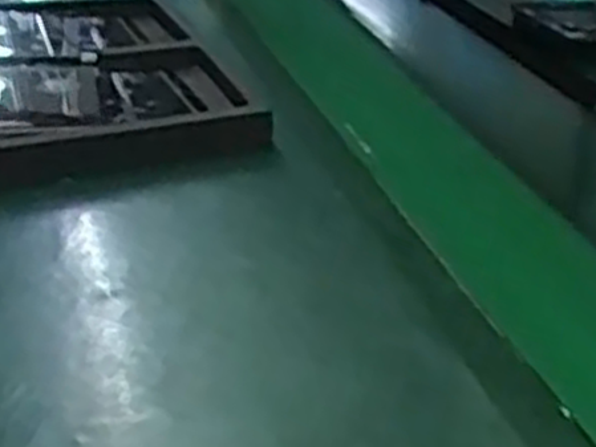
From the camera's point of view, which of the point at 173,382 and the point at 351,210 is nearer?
the point at 173,382

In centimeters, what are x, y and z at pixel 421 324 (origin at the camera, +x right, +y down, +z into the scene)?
(8.2, 6.7, 65.3)

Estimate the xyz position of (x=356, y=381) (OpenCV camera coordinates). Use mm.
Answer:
(35, 95, 595)

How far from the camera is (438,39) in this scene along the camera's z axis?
4.631 feet

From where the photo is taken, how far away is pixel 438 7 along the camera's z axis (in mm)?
1405

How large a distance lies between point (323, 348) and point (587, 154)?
54.6cm

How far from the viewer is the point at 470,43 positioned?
130.8cm

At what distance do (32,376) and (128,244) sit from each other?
0.182 meters

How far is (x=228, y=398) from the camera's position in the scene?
1.956 ft

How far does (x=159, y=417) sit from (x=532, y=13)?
2.964 feet

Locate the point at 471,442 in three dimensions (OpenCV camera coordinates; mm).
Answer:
(96, 122, 541)

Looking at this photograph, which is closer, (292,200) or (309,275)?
(309,275)

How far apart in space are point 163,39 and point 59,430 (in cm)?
61.8

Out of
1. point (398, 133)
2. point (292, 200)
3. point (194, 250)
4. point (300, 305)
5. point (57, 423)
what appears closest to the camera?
point (57, 423)

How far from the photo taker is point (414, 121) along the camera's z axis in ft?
3.512

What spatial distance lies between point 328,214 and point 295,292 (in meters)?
0.130

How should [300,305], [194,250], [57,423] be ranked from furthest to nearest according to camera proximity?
[194,250] → [300,305] → [57,423]

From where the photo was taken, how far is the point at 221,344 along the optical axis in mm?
653

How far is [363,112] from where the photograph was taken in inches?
44.99

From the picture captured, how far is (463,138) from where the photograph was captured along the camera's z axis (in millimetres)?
1003

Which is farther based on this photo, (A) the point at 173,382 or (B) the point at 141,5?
(B) the point at 141,5

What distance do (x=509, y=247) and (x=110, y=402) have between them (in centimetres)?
41.1

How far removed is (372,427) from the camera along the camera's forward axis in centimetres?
55.4
